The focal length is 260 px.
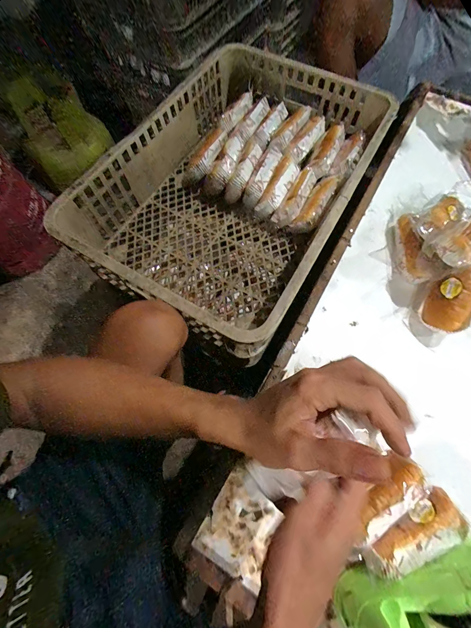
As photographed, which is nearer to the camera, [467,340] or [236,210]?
[467,340]

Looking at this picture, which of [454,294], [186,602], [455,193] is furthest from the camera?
[455,193]

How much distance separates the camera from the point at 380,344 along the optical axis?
0.47 m

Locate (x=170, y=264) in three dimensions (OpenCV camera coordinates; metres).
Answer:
(-0.138, -0.105, 0.565)

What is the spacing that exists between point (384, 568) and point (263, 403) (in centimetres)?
29.5

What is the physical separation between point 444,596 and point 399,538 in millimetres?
55

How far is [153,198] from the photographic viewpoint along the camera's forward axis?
618 mm

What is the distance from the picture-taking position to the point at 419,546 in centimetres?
32.1

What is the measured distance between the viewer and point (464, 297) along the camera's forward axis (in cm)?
44.2

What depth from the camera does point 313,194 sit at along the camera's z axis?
1.829 feet

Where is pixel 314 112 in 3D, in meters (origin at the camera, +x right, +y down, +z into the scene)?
(0.190, -0.485, 0.636)

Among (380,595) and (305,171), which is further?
(305,171)

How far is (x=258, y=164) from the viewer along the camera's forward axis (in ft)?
1.87

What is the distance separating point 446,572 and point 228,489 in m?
0.27

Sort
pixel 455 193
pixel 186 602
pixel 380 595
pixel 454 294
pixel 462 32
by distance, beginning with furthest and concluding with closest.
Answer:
pixel 462 32 > pixel 455 193 > pixel 454 294 > pixel 186 602 > pixel 380 595

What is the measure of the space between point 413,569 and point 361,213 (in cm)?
58.5

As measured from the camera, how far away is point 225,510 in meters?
0.39

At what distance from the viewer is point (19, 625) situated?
0.655ft

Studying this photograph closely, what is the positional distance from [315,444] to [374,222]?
54.3cm

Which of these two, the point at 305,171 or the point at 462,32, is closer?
the point at 305,171

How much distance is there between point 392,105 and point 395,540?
2.422 feet

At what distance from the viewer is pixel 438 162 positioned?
64.1 cm

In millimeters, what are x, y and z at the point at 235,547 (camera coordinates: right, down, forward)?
(0, 326, 370)
